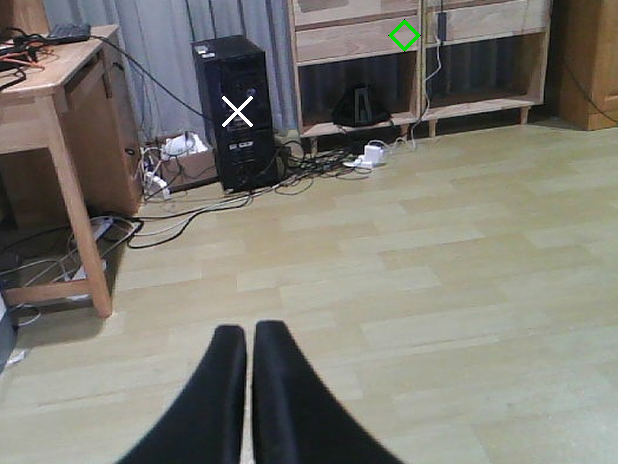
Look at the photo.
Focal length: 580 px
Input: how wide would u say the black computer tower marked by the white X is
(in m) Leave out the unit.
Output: 0.27
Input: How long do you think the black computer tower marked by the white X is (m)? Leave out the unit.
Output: 0.70
